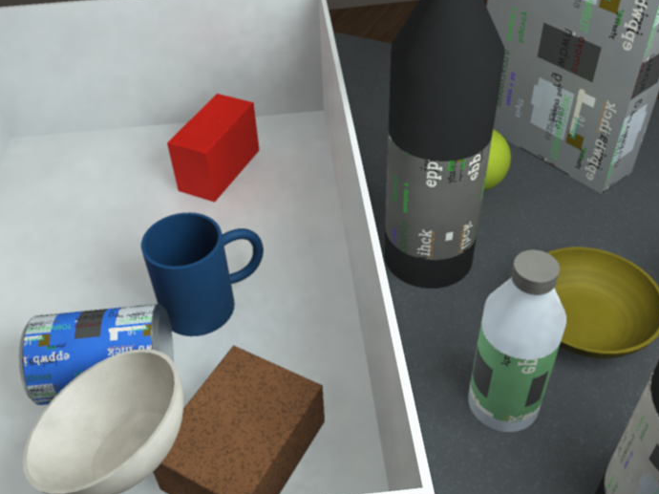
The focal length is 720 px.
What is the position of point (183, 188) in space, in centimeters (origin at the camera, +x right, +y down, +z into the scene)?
(-16.2, -6.5, 79.6)

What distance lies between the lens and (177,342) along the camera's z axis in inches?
25.78

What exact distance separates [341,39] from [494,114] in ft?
1.666

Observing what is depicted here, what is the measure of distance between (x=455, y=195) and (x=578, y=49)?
23.1cm

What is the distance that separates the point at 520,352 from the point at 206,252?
0.306 metres

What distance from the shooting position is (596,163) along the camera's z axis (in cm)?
76.8

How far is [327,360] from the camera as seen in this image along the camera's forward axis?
63.6 cm

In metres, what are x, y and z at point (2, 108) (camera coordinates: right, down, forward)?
(-0.393, -0.166, 0.858)

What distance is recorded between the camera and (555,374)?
2.043 feet

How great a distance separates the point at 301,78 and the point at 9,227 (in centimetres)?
37.5

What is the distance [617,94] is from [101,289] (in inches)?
21.23

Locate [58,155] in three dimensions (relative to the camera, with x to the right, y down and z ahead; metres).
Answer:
(-0.325, -0.110, 0.860)

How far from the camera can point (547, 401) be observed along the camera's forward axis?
1.980 ft

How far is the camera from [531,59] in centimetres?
76.8

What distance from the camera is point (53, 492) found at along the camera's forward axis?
45.9cm

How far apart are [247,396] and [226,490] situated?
3.00 inches

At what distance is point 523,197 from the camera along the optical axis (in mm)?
785

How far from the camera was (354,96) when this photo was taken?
3.060ft
